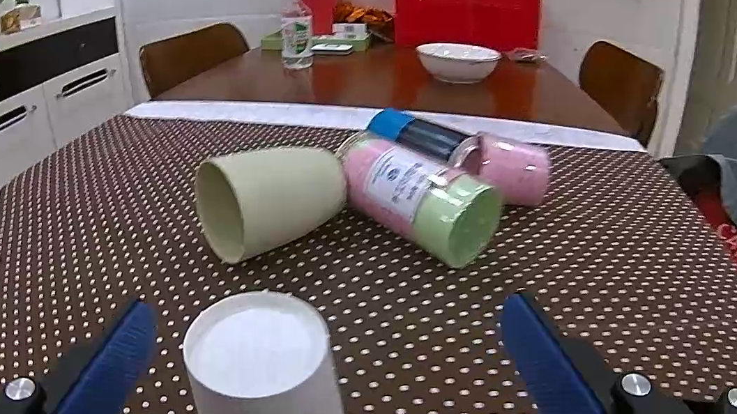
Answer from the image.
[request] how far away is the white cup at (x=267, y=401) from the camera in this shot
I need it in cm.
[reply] 12.3
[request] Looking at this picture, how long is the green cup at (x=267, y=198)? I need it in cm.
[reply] 12.2
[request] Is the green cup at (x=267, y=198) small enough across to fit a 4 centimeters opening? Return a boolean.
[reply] False
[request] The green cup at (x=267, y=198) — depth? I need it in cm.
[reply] 29.3
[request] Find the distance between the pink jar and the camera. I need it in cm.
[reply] 29.8
